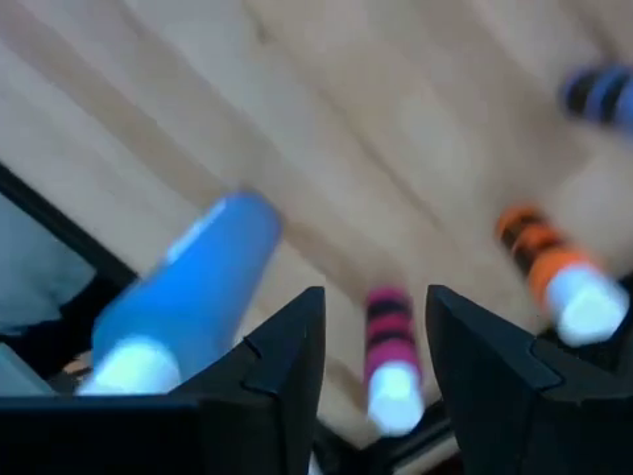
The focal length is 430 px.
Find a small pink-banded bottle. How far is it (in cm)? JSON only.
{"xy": [387, 350], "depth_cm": 23.8}
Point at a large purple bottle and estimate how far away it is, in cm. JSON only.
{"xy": [183, 290], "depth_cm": 17.2}
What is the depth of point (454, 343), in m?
0.086
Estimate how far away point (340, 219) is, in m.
0.282
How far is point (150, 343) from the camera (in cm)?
15.2
